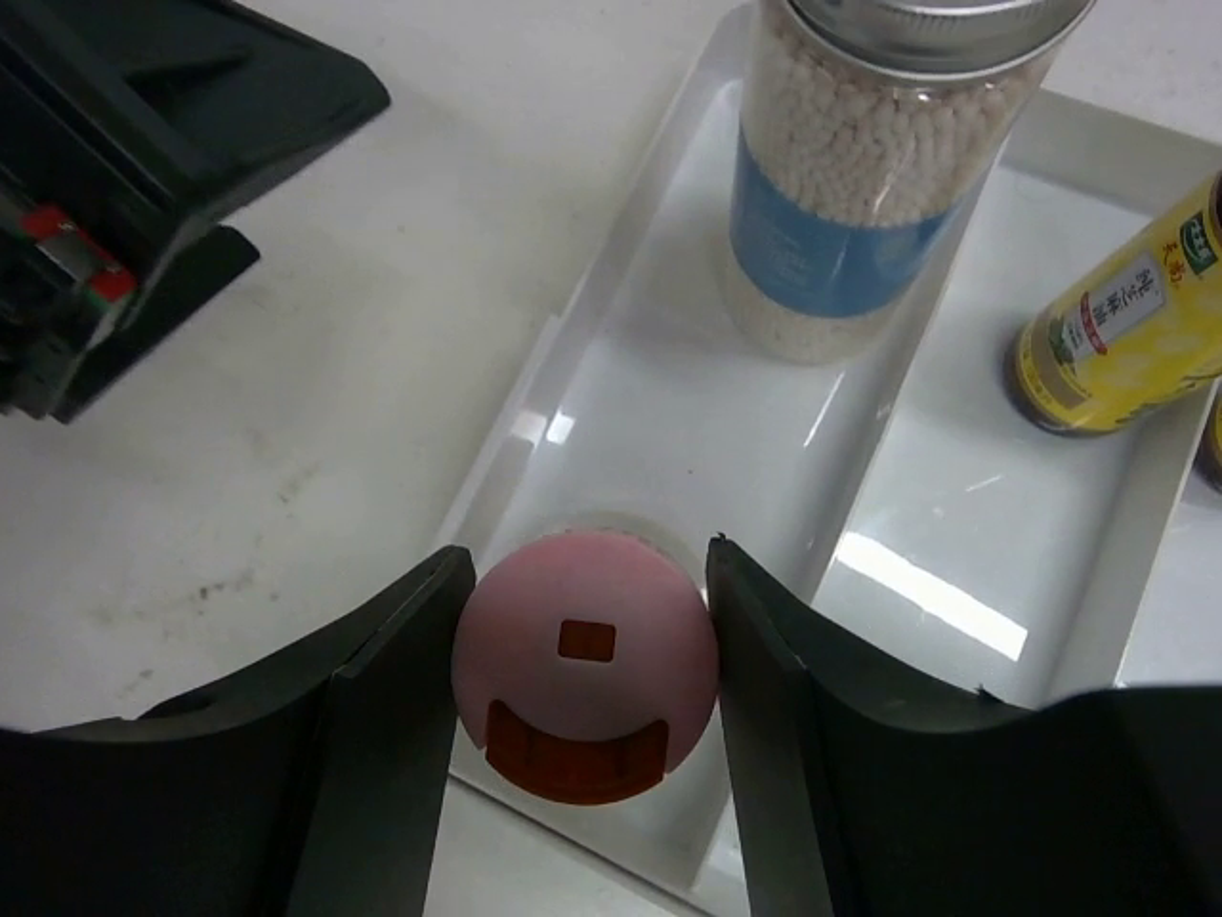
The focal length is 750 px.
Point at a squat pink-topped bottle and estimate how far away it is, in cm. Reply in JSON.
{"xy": [585, 658], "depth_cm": 12.3}
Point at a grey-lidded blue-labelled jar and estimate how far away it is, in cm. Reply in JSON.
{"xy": [894, 174], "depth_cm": 15.3}
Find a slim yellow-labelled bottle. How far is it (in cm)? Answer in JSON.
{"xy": [1129, 314], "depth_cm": 18.4}
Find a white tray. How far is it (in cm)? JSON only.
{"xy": [573, 363], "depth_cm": 26.1}
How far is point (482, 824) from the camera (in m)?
0.241
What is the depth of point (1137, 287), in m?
0.180
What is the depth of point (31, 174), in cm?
13.2
